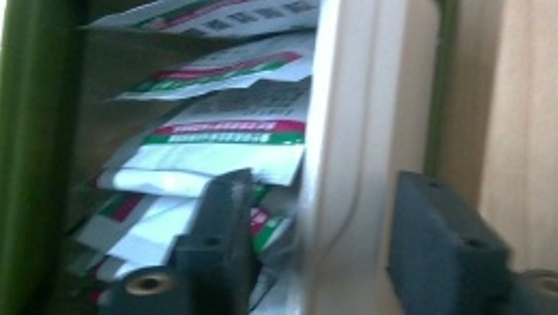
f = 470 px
1. What's the camera depth reading for pixel (284, 243)? Answer in a sentence.
Along the camera's viewing axis, pixel (284, 243) is 94 mm out.
2. how far away is pixel (159, 286) from pixel (468, 219)
Answer in a sentence.
In the real scene, pixel (468, 219) and pixel (159, 286) are separated by 52 mm, point to point.
3. What's the depth of pixel (275, 268) in this frame? Answer in a sentence.
In camera coordinates, pixel (275, 268) has a depth of 94 mm.
